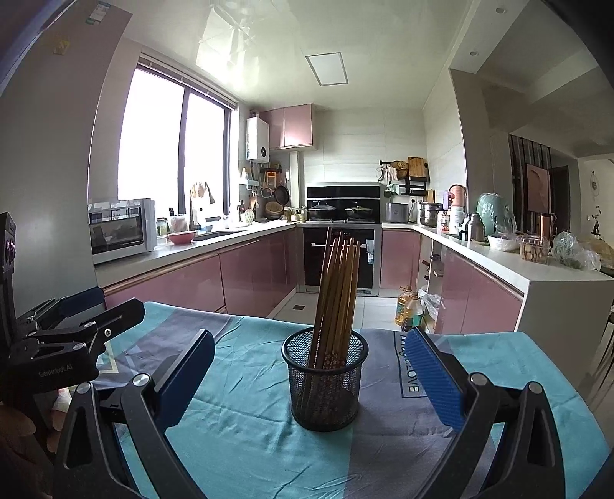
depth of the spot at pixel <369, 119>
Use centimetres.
250.6 centimetres
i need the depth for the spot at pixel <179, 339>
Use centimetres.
39.2 centimetres
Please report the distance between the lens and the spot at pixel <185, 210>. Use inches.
68.8 inches
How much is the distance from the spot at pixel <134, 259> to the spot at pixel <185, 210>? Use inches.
44.8 inches
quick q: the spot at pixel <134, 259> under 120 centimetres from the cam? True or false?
true
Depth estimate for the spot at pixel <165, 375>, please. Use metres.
0.069 metres
